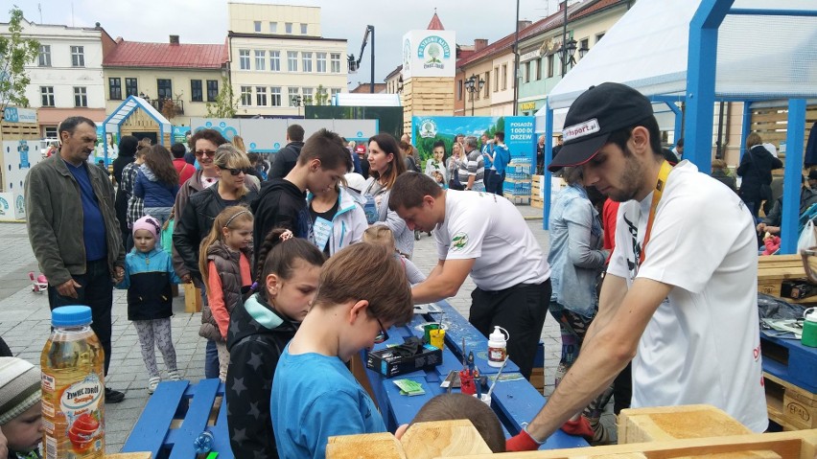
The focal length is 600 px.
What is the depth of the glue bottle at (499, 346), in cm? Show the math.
Edges: (499, 326), (497, 367)
Physical size ≈ 21.6 cm
Apparent size = sqrt((499 - 497)^2 + (367 - 326)^2) = 41 px
Depth = focal length * physical size / apparent size = 600 * 21.6 / 41 = 316.1 cm
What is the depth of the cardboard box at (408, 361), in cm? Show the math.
Edges: (367, 367), (442, 351)
Physical size ≈ 40.4 cm
Apparent size = sqrt((442 - 367)^2 + (367 - 351)^2) = 77 px
Depth = focal length * physical size / apparent size = 600 * 40.4 / 77 = 314.8 cm
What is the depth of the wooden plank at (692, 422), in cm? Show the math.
Edges: (617, 441), (751, 431)
Physical size ≈ 24.2 cm
Apparent size = sqrt((751 - 617)^2 + (441 - 431)^2) = 134 px
Depth = focal length * physical size / apparent size = 600 * 24.2 / 134 = 108.4 cm
